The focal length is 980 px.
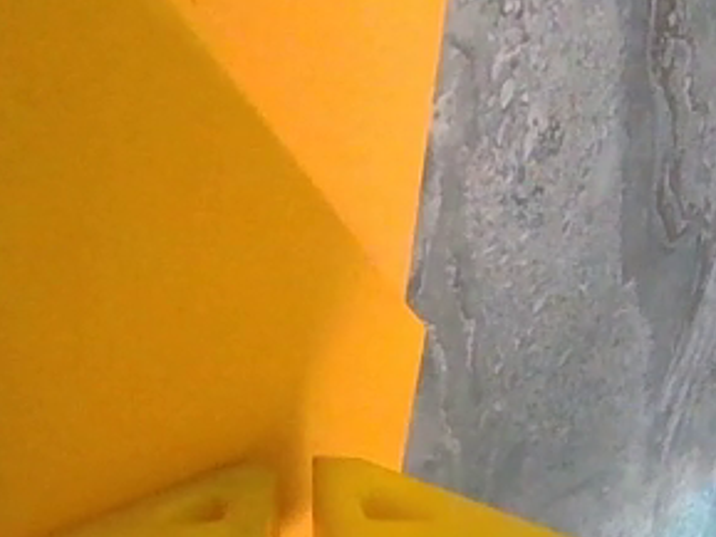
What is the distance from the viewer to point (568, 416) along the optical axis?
197 mm

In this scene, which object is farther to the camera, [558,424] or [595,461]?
[595,461]

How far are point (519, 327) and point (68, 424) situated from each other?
99 millimetres

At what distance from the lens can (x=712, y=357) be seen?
29.5cm

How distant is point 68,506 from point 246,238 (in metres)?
0.03

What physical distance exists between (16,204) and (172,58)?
0.054 feet

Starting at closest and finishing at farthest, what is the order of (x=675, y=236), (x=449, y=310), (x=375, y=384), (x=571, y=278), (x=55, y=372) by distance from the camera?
(x=55, y=372), (x=375, y=384), (x=449, y=310), (x=571, y=278), (x=675, y=236)

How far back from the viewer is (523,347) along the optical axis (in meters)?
0.17

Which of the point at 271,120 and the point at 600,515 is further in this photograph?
the point at 600,515

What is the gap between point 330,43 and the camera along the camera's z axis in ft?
0.30

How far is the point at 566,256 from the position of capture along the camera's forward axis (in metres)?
0.17

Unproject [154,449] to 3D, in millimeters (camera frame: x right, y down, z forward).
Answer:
(-17, 15, 82)

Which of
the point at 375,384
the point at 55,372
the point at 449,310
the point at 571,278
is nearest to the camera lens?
the point at 55,372

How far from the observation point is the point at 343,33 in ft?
0.30

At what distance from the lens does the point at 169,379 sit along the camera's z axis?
0.266 ft

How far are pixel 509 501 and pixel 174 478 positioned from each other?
0.11 metres

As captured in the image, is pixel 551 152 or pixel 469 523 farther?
pixel 551 152

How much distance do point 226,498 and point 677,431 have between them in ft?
0.75

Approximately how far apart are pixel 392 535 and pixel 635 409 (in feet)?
0.57

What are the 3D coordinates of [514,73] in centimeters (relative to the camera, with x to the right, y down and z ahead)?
(2.1, -2.6, 13.1)

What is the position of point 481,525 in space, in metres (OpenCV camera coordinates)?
(0.009, 0.019, 0.078)

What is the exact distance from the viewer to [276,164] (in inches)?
3.32

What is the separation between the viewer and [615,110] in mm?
167
